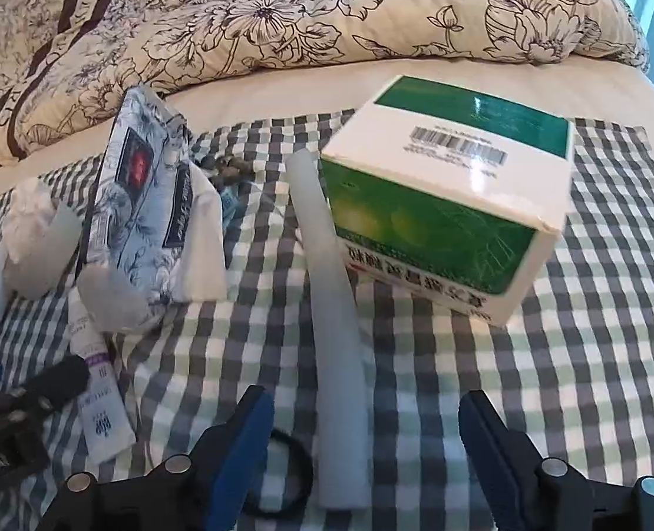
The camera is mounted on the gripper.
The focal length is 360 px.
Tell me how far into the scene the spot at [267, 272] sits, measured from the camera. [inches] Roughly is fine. 8 in
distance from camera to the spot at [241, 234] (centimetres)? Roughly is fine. 21 cm
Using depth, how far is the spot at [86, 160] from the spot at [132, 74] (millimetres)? 120 mm
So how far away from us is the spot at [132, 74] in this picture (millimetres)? 349 mm
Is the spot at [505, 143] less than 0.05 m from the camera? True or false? false
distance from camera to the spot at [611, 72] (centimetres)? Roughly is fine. 31 cm
